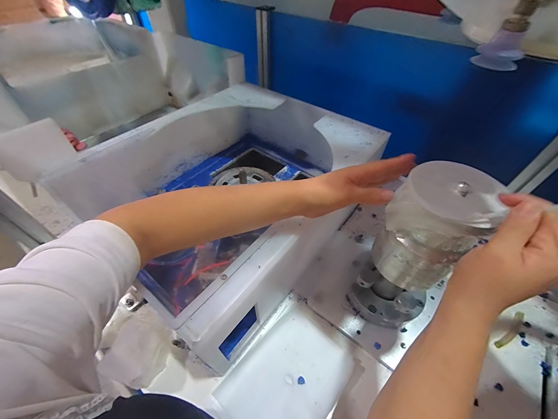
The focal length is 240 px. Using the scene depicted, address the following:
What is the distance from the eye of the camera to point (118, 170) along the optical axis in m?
0.537

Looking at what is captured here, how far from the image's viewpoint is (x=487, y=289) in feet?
0.709

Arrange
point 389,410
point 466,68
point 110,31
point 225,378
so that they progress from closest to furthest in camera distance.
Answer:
point 389,410 → point 225,378 → point 466,68 → point 110,31

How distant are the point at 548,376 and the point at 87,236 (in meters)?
0.705

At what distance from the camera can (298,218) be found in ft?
1.240

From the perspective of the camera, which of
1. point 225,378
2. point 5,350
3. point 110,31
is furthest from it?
point 110,31

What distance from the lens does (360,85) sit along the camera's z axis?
0.835 metres

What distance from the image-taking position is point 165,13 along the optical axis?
805mm

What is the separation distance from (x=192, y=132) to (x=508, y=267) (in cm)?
67.1

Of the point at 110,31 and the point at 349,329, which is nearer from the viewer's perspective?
the point at 349,329

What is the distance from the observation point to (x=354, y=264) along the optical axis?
1.618ft

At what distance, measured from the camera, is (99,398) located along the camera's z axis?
228 mm

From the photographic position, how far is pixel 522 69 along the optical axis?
1.862 feet

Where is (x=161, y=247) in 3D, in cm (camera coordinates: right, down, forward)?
(-13.7, 4.5, 28.2)

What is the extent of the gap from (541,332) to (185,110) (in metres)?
0.885

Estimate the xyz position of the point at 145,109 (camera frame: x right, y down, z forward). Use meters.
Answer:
(-0.515, -0.384, 0.928)

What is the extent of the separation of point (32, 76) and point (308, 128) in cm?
108.5

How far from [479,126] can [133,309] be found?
0.966 metres

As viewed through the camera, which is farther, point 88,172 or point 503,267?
point 88,172

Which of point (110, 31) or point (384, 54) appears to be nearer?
point (384, 54)

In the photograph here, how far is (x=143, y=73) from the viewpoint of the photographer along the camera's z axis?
33.03 inches

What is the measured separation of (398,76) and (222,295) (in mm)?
853

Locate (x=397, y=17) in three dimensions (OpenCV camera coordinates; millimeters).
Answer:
(332, -536, 672)
